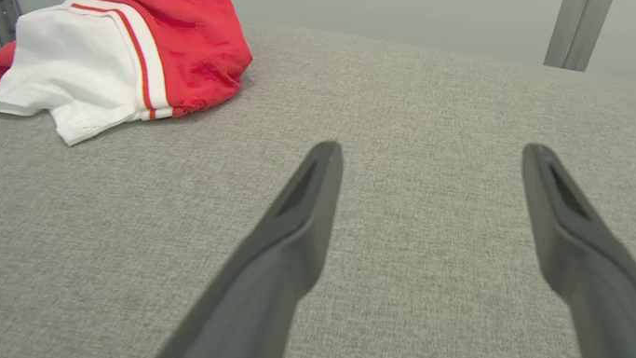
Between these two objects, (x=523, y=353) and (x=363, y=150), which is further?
(x=363, y=150)

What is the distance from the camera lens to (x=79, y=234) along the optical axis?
25.4 cm

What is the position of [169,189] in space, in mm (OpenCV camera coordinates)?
(-80, 5, 274)

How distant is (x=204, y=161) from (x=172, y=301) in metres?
0.09

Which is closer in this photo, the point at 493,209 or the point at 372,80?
the point at 493,209

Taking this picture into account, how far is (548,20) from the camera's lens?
0.65 meters

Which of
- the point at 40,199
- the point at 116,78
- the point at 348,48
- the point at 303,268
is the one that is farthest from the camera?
the point at 348,48

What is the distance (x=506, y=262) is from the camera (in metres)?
0.22

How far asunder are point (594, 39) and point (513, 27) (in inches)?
5.35

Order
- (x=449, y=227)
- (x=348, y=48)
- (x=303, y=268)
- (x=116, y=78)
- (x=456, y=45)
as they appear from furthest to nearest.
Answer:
(x=456, y=45), (x=348, y=48), (x=116, y=78), (x=449, y=227), (x=303, y=268)

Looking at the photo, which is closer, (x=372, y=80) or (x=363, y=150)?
(x=363, y=150)

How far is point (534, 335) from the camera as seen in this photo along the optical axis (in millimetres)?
197

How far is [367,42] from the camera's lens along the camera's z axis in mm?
441

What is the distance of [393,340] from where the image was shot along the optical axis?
20.2 centimetres

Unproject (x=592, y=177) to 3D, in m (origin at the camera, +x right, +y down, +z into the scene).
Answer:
(0.178, 0.001, 0.270)

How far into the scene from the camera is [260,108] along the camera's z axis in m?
0.33

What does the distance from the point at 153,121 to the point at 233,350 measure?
0.28 m

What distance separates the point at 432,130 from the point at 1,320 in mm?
246

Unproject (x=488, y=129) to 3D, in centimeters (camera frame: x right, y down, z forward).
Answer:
(12.2, -3.6, 31.2)

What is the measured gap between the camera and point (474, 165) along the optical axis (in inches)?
11.03

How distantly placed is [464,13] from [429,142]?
1.586 feet

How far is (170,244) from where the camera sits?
0.805ft

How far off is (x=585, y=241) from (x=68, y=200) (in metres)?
0.27
